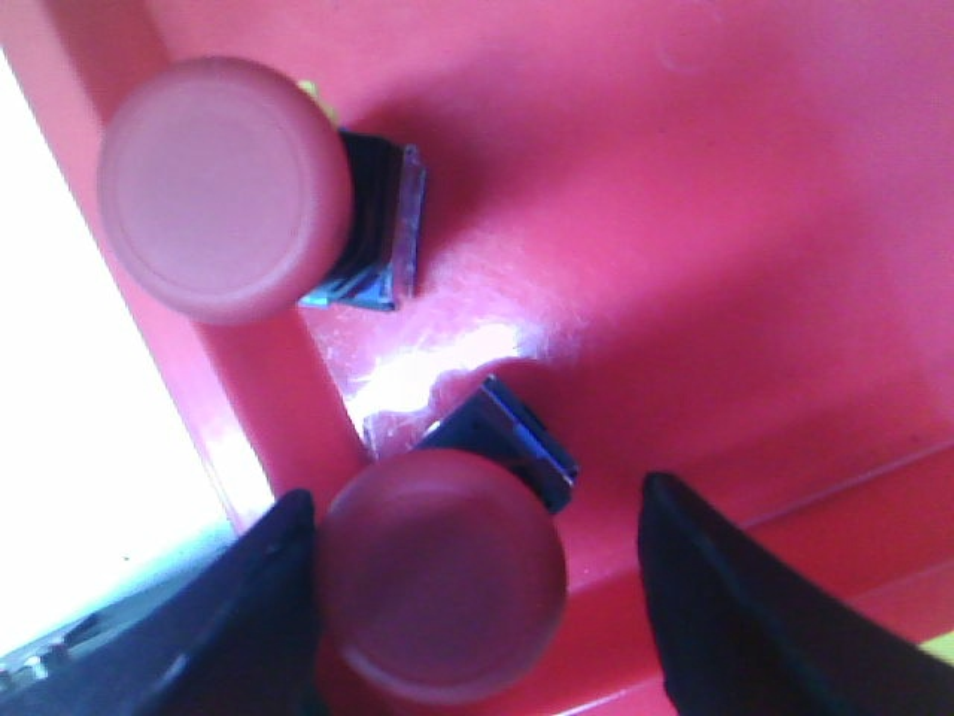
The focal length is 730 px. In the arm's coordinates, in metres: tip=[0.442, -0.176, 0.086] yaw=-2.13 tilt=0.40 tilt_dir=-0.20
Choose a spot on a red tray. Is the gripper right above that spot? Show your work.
Red tray: pixel (690, 217)
Where the gripper would land: (486, 540)
Offset right in the image ≈ 0.041 m
Offset up in the image ≈ 0.060 m
Image right, in the arm's axes = (cos(yaw), sin(yaw)) = (cos(-2.13), sin(-2.13)) = (-0.531, -0.848)
Image up, in the arm's axes = (-sin(yaw), cos(yaw)) = (0.848, -0.531)
Move = offset right * image right + offset up * image up = 0.041 * (-0.531, -0.848) + 0.060 * (0.848, -0.531) = (0.029, -0.067) m
Goal = tip + move = (0.442, -0.176) + (0.029, -0.067) = (0.471, -0.243) m
Length of the move = sqrt(0.029^2 + (-0.067)^2) = 0.073 m
Lined up (within 0.02 m)? 0.073 >= 0.02, so no
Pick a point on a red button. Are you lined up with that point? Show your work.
Red button: pixel (227, 178)
Where the gripper would land: (486, 540)
Offset right in the image ≈ -0.033 m
Offset up in the image ≈ 0.056 m
Image right, in the arm's axes = (cos(yaw), sin(yaw)) = (cos(-2.13), sin(-2.13)) = (-0.531, -0.848)
Image up, in the arm's axes = (-sin(yaw), cos(yaw)) = (0.848, -0.531)
Move = offset right * image right + offset up * image up = -0.033 * (-0.531, -0.848) + 0.056 * (0.848, -0.531) = (0.065, -0.002) m
Goal = tip + move = (0.442, -0.176) + (0.065, -0.002) = (0.507, -0.178) m
Length of the move = sqrt(0.065^2 + (-0.002)^2) = 0.065 m
Lined up (within 0.02 m)? 0.065 >= 0.02, so no
